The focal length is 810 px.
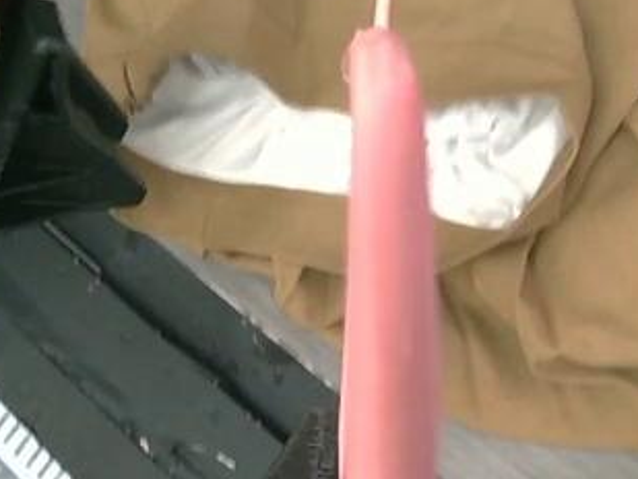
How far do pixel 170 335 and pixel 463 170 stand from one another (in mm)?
214

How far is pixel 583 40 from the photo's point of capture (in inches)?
16.34

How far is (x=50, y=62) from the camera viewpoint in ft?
0.94

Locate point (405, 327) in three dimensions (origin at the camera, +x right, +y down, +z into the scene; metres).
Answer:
(0.007, 0.007, 0.062)

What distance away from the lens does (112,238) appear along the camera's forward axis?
1.785 feet

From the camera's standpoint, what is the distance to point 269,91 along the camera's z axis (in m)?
0.47

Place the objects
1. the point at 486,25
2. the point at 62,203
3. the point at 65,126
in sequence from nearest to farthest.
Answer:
the point at 65,126
the point at 62,203
the point at 486,25

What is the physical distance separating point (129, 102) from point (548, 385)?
0.26m

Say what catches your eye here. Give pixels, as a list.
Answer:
- hanger (385,248)

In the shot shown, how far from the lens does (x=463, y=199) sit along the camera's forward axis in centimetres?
42.1

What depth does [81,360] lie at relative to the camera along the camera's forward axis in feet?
1.69

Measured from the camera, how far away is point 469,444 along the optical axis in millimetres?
430

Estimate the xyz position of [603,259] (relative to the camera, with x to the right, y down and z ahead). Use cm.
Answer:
(14.4, 1.0, 40.1)

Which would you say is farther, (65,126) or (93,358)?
(93,358)

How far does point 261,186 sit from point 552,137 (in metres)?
0.17

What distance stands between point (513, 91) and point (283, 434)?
0.24 m

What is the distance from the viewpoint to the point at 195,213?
1.570 ft

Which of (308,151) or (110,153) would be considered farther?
(308,151)
